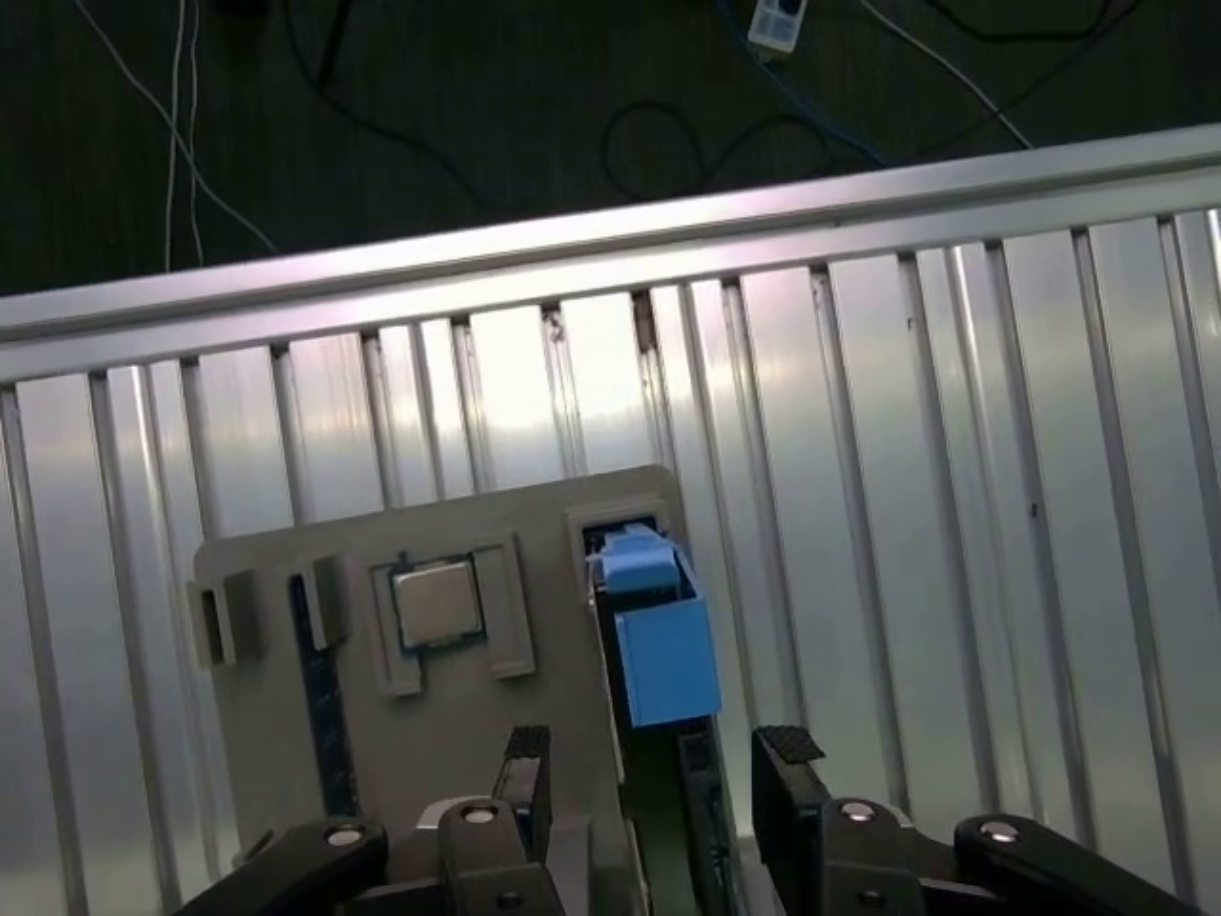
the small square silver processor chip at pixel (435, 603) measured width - 32 mm
